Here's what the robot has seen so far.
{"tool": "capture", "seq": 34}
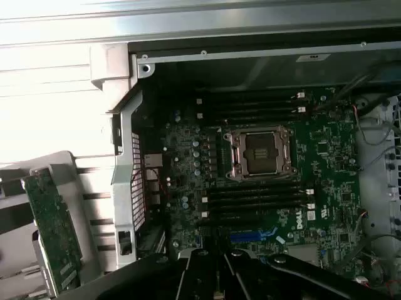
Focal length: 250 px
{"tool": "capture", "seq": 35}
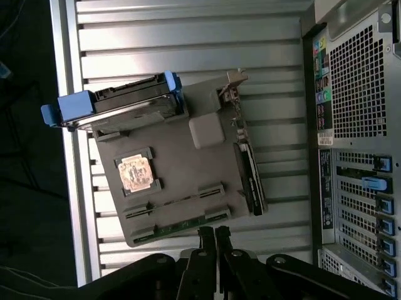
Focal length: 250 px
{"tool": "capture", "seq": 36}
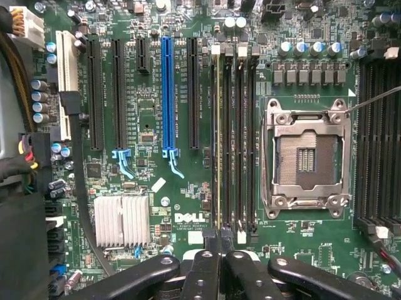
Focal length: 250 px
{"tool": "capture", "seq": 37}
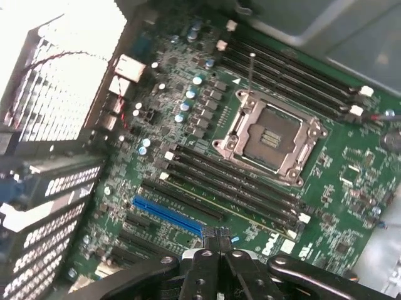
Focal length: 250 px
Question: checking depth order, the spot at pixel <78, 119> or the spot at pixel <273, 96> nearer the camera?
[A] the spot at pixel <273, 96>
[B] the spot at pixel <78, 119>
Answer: [B] the spot at pixel <78, 119>

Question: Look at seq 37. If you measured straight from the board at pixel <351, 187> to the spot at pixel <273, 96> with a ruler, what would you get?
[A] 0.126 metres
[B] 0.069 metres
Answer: [A] 0.126 metres

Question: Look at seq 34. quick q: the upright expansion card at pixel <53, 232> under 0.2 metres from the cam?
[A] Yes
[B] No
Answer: [B] No

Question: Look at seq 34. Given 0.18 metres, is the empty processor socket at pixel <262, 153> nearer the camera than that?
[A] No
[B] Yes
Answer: [A] No

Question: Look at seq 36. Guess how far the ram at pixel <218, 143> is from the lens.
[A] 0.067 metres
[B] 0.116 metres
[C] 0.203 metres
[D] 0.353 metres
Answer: [C] 0.203 metres

